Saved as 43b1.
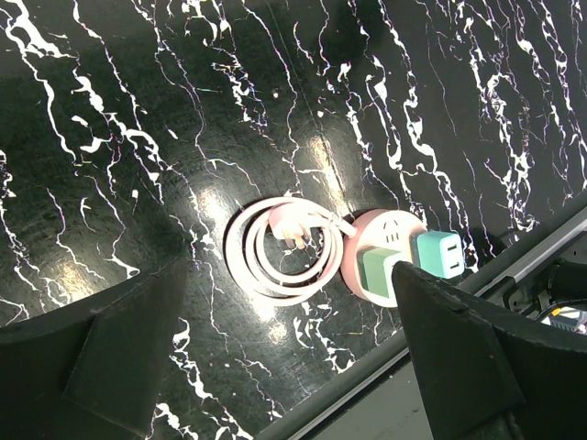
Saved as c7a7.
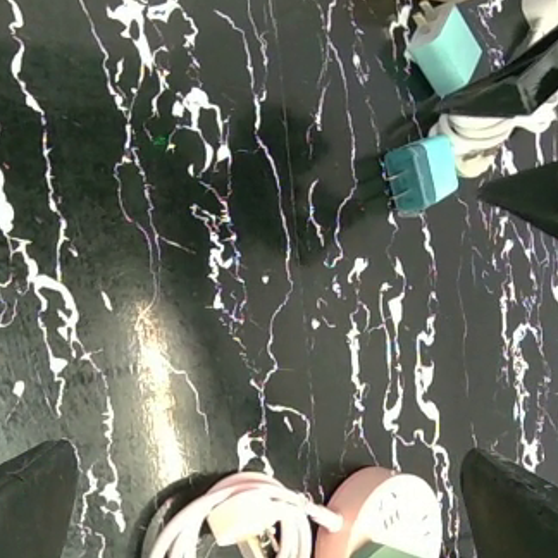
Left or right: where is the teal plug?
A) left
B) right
B
